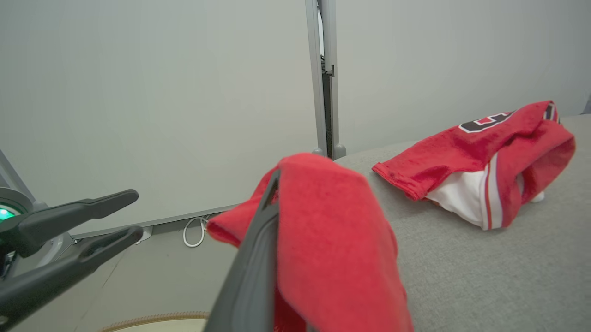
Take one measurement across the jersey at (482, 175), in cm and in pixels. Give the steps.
True size ≈ 13.3 cm
Opposite edges: (460, 124), (504, 226)
Size in the image = √((504 − 460)² + (226 − 124)²) = 111 px
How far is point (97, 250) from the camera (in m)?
0.120
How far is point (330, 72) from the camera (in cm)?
66.3
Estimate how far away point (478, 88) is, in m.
0.750
